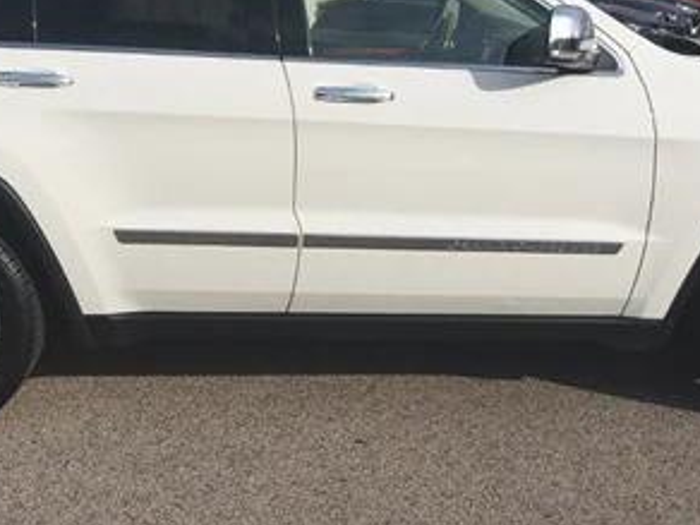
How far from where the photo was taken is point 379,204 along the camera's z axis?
158 inches

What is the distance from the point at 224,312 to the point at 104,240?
481 millimetres

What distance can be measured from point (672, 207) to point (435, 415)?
1.10 metres

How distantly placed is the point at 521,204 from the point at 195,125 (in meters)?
1.12

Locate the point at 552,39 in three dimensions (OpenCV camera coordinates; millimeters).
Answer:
(644, -710, 3801)

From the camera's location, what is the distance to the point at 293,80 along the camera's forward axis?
3.95m

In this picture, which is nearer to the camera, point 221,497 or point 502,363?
point 221,497

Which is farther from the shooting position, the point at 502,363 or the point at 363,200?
the point at 502,363

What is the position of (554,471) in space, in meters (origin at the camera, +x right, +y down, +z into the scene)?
(0.65, 0.66, 3.89)

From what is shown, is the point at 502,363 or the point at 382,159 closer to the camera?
the point at 382,159

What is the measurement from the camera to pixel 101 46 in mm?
3973

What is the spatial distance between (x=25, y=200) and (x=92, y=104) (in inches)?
15.4

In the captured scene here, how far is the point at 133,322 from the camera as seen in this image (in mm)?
4133

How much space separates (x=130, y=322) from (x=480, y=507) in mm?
1352

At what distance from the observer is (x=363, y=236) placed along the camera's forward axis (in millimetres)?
4003

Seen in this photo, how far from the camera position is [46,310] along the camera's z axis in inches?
166

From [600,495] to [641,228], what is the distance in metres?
0.92

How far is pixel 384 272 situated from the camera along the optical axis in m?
4.04

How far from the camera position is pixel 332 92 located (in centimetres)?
393

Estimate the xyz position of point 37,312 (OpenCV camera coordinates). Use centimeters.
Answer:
(-106, 17, 405)

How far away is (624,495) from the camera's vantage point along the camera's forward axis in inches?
147
